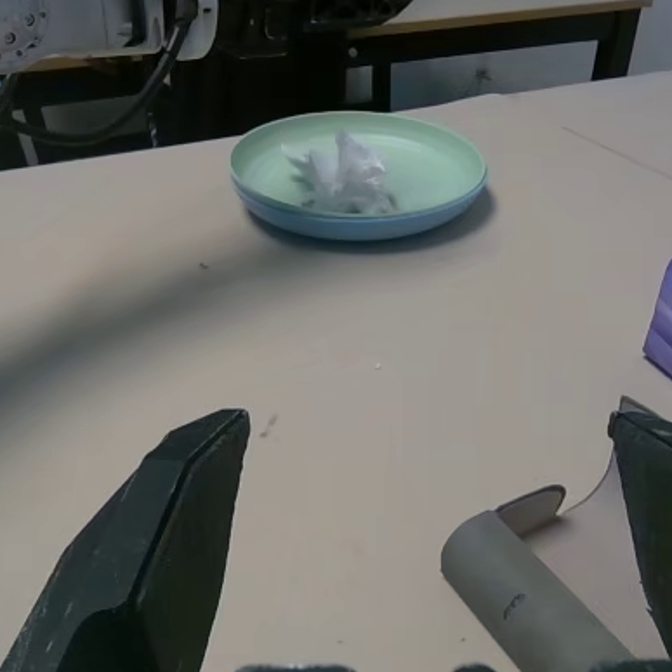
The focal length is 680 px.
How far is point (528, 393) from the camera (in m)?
0.32
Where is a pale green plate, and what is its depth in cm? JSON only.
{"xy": [436, 169], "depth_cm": 52.4}
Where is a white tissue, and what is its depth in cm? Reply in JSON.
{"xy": [348, 181], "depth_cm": 44.6}
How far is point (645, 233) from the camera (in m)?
0.47
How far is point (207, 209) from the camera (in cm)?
49.3
